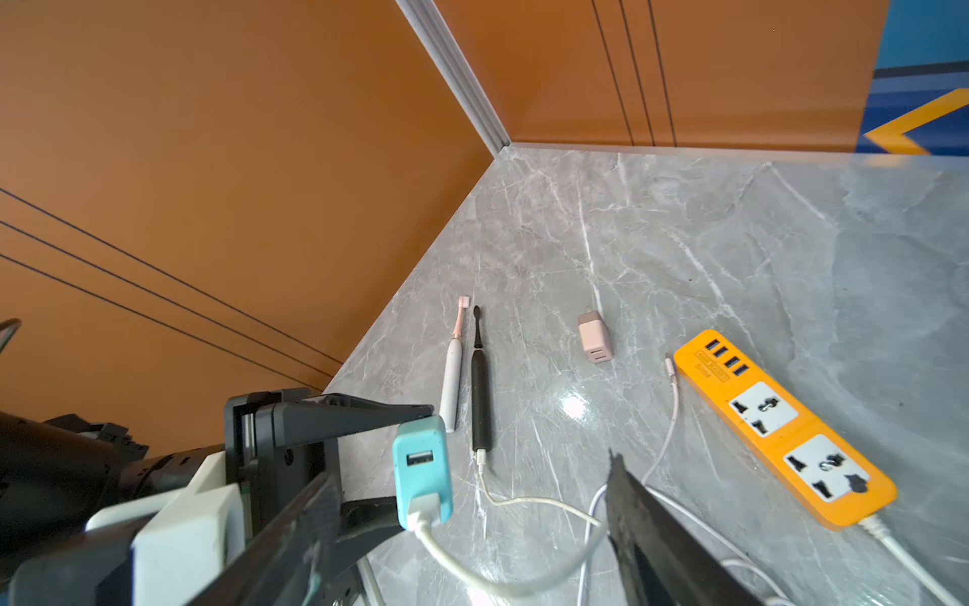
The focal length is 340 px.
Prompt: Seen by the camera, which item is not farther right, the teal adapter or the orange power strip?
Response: the teal adapter

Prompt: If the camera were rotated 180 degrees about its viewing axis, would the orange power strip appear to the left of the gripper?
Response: yes

